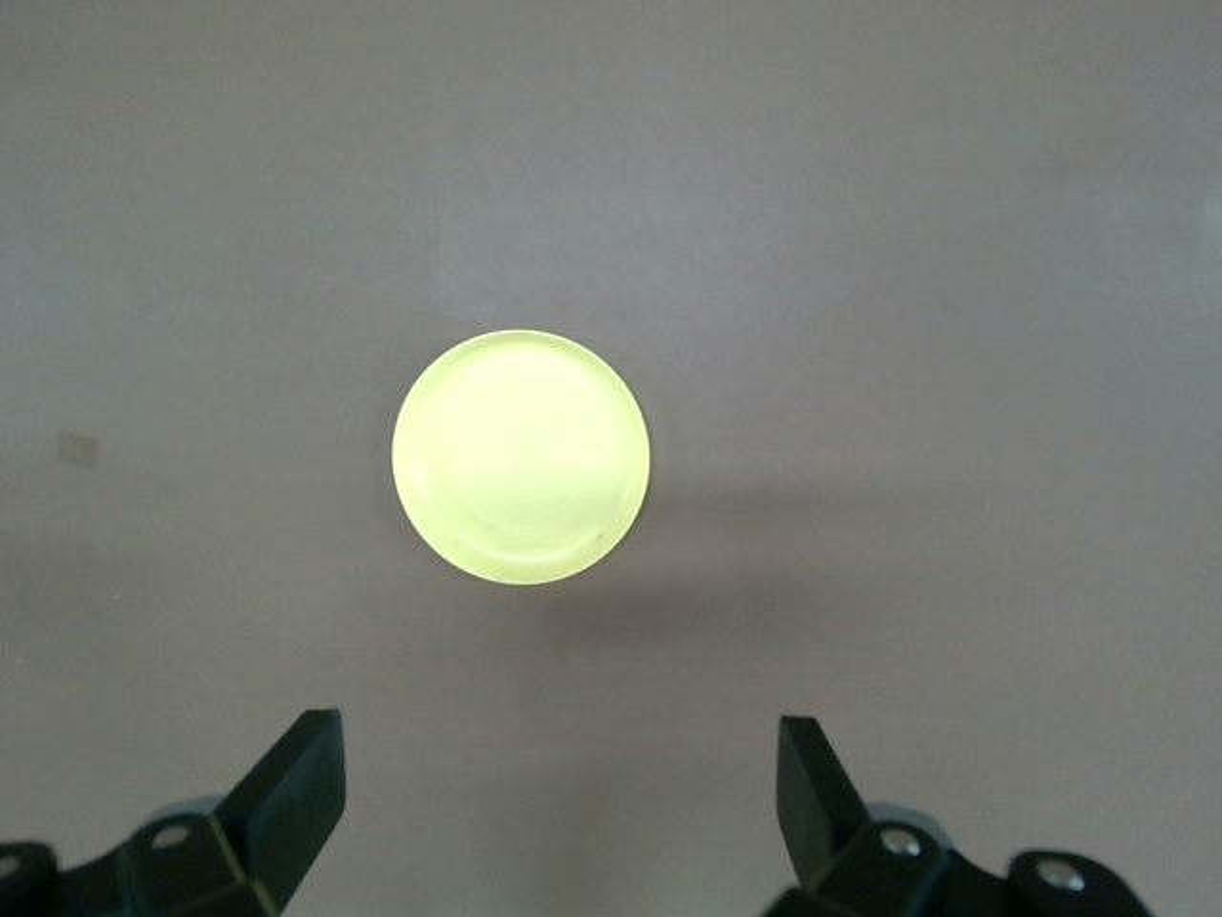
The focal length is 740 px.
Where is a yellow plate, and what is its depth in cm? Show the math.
Pixel: (520, 449)
Endpoints: (392, 457), (648, 457)
Size in pixels = 648 - 392 = 256 px
Real size ≈ 18.6 cm
Distance = focal length * real size / size in pixels = 740 * 18.6 / 256 = 53.8 cm
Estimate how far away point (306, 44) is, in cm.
51.0
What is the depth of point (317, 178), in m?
0.523
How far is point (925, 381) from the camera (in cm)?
53.8
